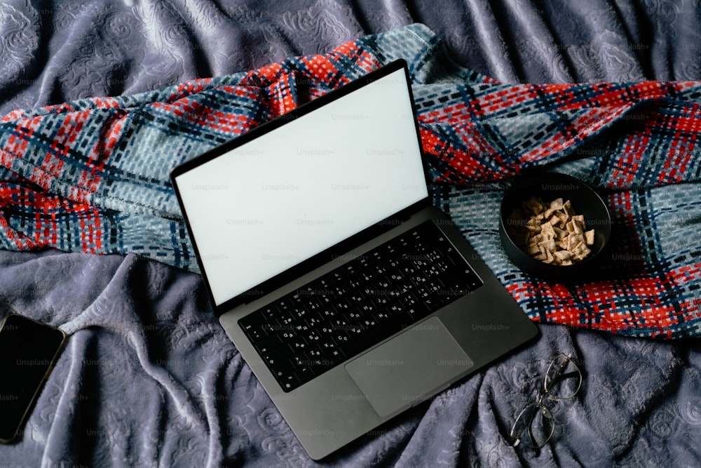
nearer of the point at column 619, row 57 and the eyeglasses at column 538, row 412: the eyeglasses at column 538, row 412
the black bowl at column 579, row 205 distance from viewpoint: 1.3 m
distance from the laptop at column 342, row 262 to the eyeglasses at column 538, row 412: 0.3 m
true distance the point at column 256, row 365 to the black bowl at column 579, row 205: 0.5 m
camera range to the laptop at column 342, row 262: 1.3 m
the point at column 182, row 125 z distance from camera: 1.4 m
